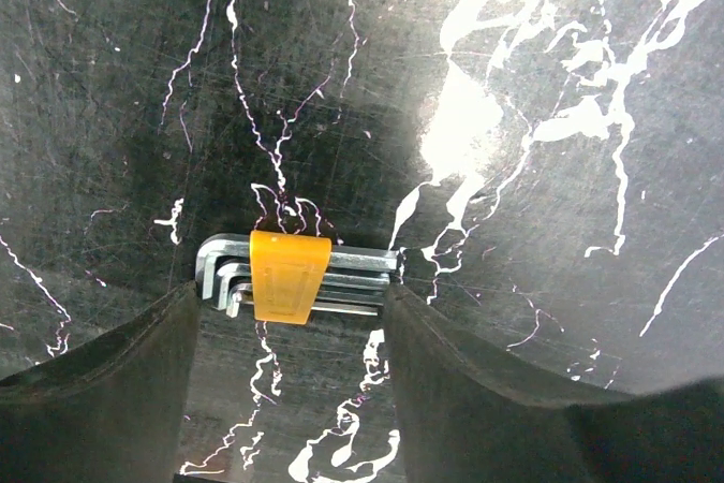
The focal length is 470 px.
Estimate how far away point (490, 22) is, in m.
0.11
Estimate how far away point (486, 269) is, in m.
0.14
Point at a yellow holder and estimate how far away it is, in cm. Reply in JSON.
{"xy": [287, 257], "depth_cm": 13.6}
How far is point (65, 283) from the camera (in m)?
0.15
